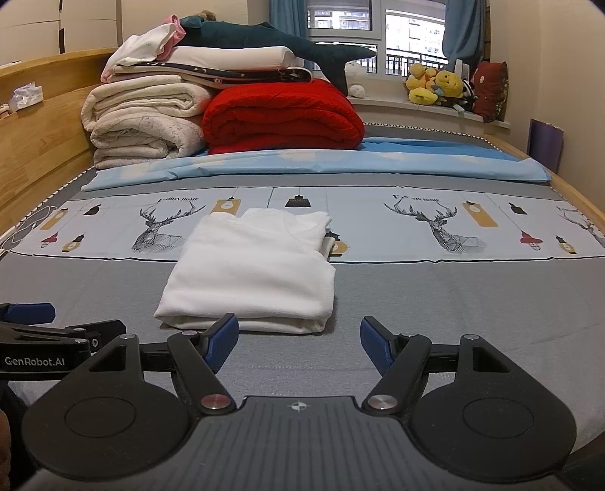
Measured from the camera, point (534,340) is 11.3 inches away.
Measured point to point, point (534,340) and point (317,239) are 14.2 inches apart.
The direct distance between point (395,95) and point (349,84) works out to 16.1 inches.
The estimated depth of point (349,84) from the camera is 49.3 inches.
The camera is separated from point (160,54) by 31.6 inches.
